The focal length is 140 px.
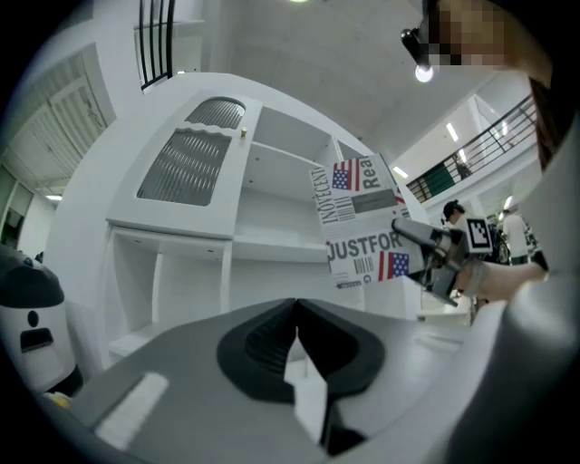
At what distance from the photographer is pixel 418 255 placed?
0.187 m

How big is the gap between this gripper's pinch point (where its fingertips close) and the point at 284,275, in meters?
0.475

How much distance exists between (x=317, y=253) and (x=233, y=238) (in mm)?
258

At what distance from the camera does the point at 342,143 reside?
699 mm

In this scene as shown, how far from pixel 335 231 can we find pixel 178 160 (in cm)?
41.5

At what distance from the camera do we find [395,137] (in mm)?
3783

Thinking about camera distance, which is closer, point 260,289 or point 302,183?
point 260,289

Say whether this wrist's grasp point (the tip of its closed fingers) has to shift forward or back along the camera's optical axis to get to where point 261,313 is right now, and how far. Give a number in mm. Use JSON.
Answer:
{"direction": "back", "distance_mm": 30}

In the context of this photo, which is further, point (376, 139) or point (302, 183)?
point (376, 139)

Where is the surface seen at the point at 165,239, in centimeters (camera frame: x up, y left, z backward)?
(-1.6, 25.6, -21.8)

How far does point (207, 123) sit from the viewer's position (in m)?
0.335

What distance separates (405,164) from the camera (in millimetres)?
4336

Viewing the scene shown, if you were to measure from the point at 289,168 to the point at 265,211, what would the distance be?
0.709ft

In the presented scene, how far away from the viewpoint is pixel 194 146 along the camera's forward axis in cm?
29.6

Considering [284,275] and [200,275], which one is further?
[284,275]

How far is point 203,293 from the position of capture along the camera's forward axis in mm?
405

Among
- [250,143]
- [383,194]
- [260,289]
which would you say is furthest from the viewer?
[260,289]

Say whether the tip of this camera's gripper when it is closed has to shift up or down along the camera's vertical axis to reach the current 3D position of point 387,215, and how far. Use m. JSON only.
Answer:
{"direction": "up", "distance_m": 0.084}

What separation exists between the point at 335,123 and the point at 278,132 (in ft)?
4.467

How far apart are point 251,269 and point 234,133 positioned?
48.5 centimetres

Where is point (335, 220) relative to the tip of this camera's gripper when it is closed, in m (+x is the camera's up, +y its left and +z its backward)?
(0.075, -0.076, -0.146)

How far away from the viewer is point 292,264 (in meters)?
0.593

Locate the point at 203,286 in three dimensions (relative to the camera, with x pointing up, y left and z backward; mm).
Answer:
(-194, 311, -411)

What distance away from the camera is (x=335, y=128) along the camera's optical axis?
1.402m

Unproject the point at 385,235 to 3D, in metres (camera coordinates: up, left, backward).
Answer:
(-0.006, -0.167, -0.217)

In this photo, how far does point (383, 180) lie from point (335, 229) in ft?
0.464

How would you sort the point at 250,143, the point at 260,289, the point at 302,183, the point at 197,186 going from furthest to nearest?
the point at 302,183, the point at 260,289, the point at 250,143, the point at 197,186
